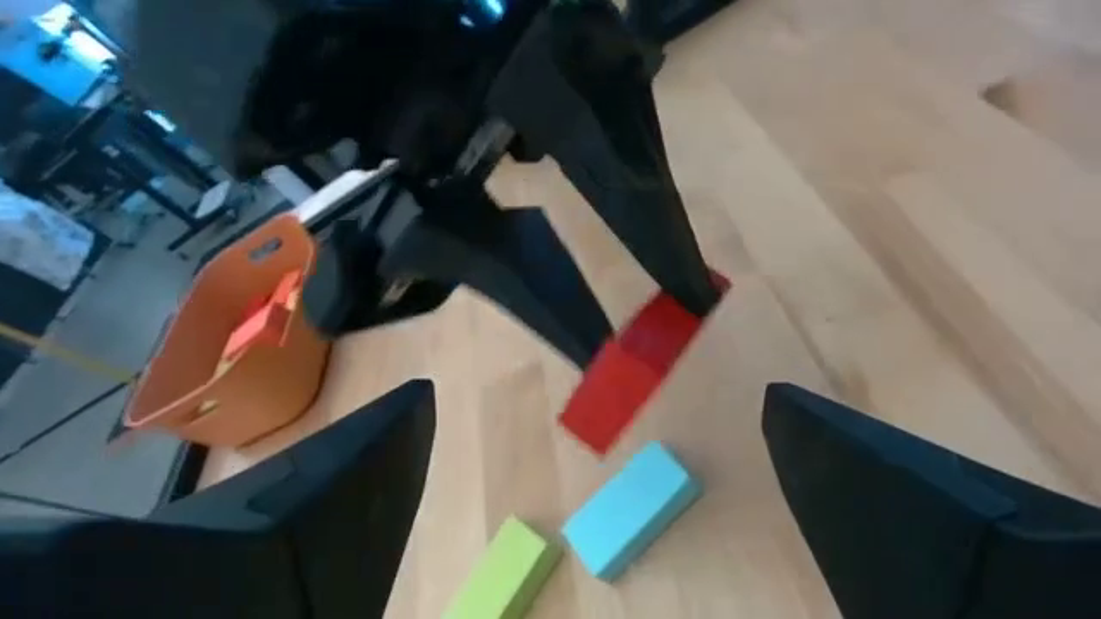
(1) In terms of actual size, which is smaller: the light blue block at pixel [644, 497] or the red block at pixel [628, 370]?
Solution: red block
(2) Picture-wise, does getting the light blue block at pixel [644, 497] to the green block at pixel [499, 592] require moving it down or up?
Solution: down
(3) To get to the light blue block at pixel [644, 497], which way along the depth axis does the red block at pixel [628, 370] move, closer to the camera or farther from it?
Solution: farther
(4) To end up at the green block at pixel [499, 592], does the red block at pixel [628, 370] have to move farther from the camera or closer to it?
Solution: farther
